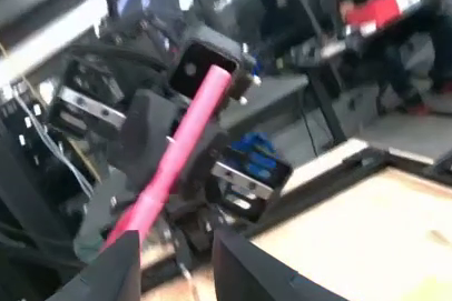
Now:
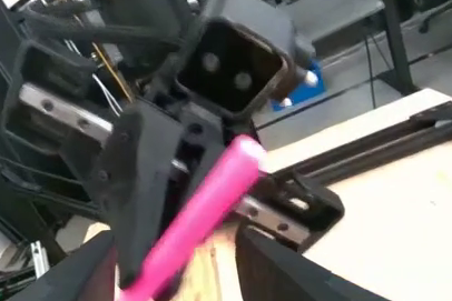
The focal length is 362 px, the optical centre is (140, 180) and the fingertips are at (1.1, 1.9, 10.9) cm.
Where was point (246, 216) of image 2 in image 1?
[224, 177]
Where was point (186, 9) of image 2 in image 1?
[166, 53]
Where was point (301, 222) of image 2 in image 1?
[265, 184]
